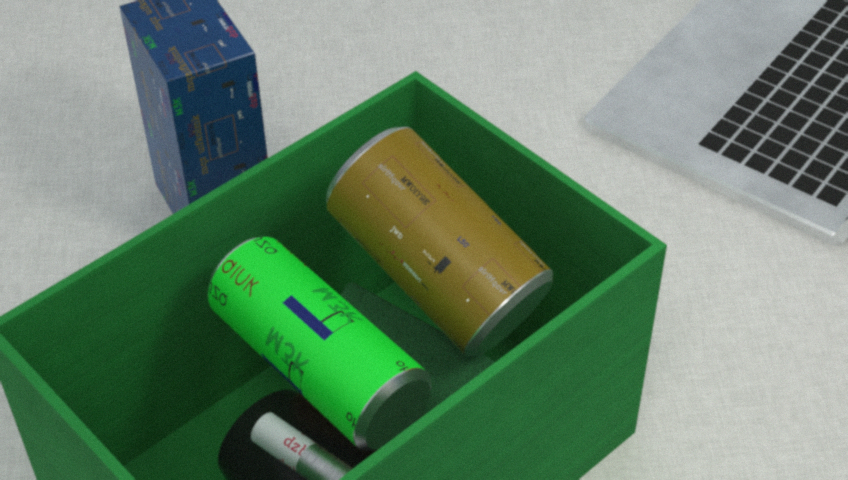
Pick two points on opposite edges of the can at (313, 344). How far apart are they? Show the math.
Real span ≈ 5.2 cm
Edges: (284, 376), (351, 305)
Span in the image = sqrt((351 - 284)^2 + (376 - 305)^2) = 98 px
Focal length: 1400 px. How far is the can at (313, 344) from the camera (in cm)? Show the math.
Distance = focal length * real span / span in the image = 1400 * 5.2 / 98 = 74.3 cm
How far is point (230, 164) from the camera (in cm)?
93.0
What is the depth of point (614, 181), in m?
1.03
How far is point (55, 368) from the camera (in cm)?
76.1
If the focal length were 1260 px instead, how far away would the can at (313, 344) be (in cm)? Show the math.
Distance = focal length * real span / span in the image = 1260 * 5.2 / 98 = 66.9 cm
